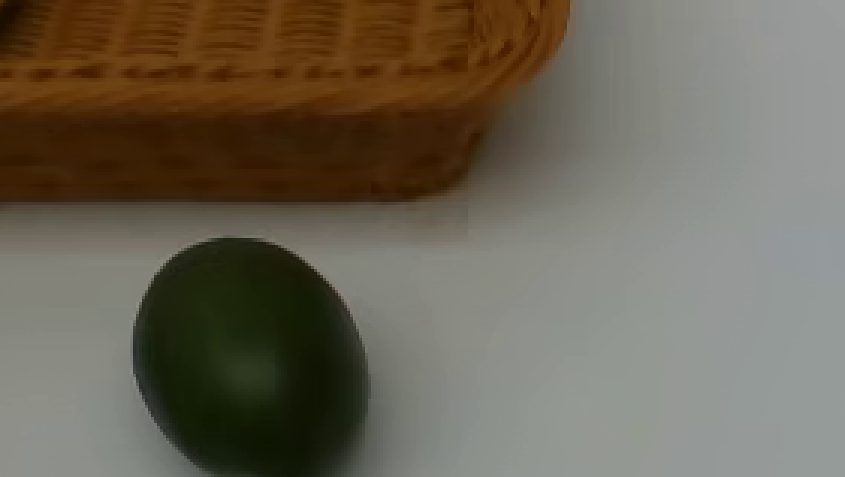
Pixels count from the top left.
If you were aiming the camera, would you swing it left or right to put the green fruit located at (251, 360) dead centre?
Left.
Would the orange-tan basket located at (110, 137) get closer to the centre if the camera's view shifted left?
Yes.
